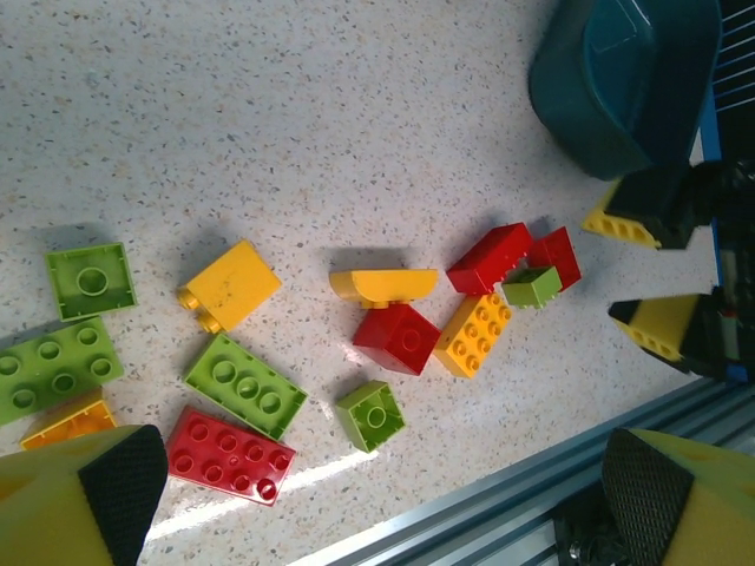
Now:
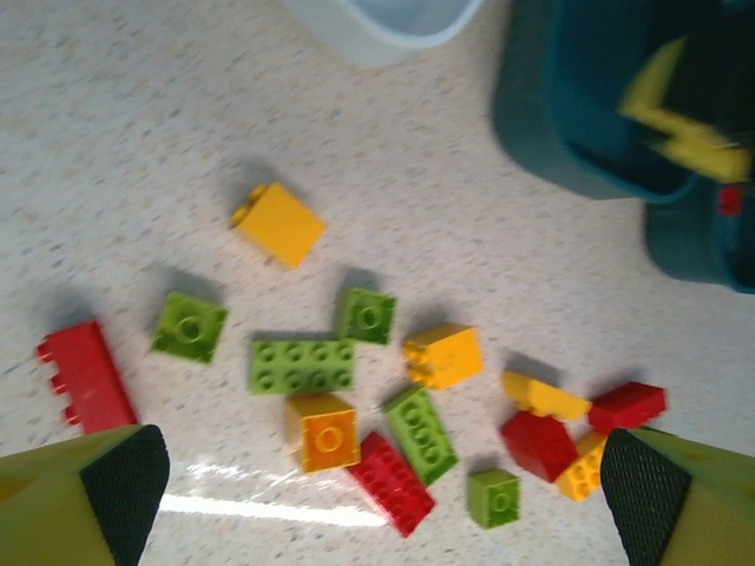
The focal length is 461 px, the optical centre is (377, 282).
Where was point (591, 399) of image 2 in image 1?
[451, 264]
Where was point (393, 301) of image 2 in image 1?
[119, 248]
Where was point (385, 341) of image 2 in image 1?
[132, 300]
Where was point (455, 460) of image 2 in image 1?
[305, 395]
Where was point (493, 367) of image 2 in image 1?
[315, 275]
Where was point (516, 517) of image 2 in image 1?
[401, 423]
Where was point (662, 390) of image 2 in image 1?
[524, 224]
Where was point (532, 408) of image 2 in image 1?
[372, 302]
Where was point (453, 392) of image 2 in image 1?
[273, 322]
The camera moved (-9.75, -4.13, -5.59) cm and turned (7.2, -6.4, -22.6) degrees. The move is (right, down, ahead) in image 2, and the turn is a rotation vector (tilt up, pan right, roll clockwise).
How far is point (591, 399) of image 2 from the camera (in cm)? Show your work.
Match in image 1: (451, 264)
Lens distortion: small
Corrected for the turn = (451, 264) rotated by (-7.2, 6.4, 22.6) degrees = (494, 362)
Shift in x = 494 - 591 = -97 px
Pixels from centre = 494 - 377 = 117 px
Depth = (focal length * move right - pixels from centre * move ahead) / shift = (461 * (-9.75) - 117 * (-5.59)) / (-97) = (-4494.75 - (-654.03)) / (-97) = -3840.72 / (-97) = 39.6 cm
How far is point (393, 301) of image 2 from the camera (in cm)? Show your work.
Match in image 1: (119, 248)
Lens distortion: small
Corrected for the turn = (119, 248) rotated by (-7.2, 6.4, 22.6) degrees = (204, 224)
Shift in x = 204 - 393 = -189 px
Pixels from centre = 204 - 377 = -173 px
Depth = (focal length * move right - pixels from centre * move ahead) / shift = (461 * (-9.75) - (-173) * (-5.59)) / (-189) = (-4494.75 - 967.07) / (-189) = -5461.82 / (-189) = 28.9 cm
